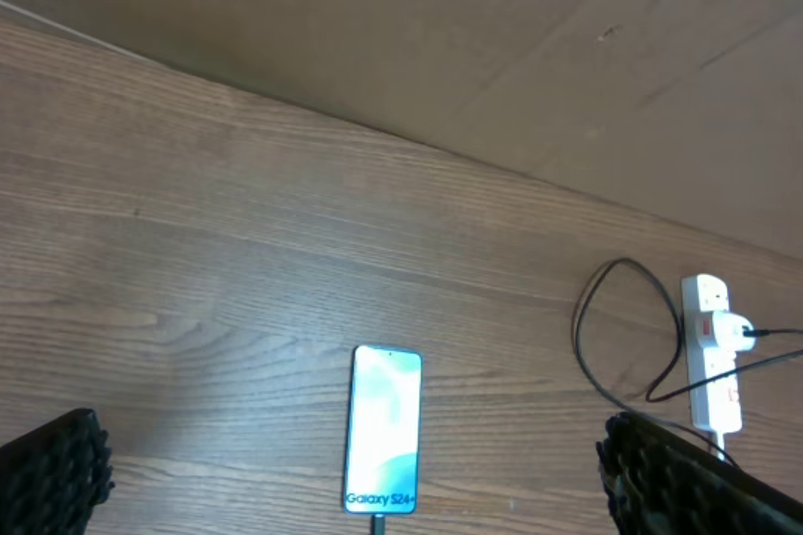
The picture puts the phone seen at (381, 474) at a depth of 18.5 inches.
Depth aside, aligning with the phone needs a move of 1.4 inches to the right and 12.4 inches down.
